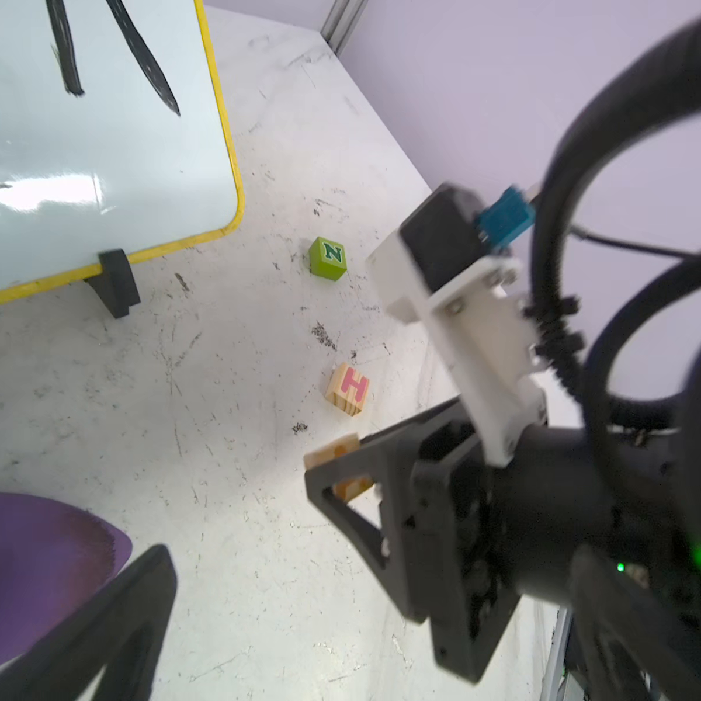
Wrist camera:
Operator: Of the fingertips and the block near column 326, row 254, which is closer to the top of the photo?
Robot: the block near column 326, row 254
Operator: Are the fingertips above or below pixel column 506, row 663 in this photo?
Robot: above
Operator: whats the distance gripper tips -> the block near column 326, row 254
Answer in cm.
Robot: 30.5 cm
